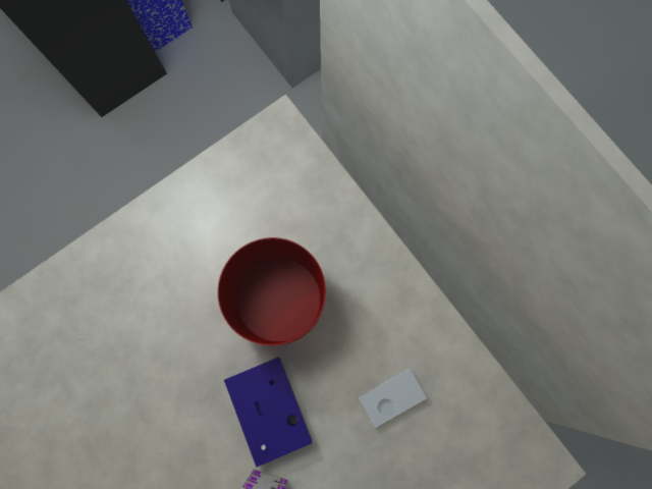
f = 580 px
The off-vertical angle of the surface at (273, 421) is 90°.
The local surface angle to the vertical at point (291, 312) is 90°.
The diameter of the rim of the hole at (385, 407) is 3.2 cm.
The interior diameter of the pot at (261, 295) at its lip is 18.2 cm.
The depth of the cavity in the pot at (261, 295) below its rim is 15.9 cm.
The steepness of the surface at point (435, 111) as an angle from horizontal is 90°.
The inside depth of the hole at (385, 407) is 0.9 cm.
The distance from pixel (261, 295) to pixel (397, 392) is 32.4 cm.
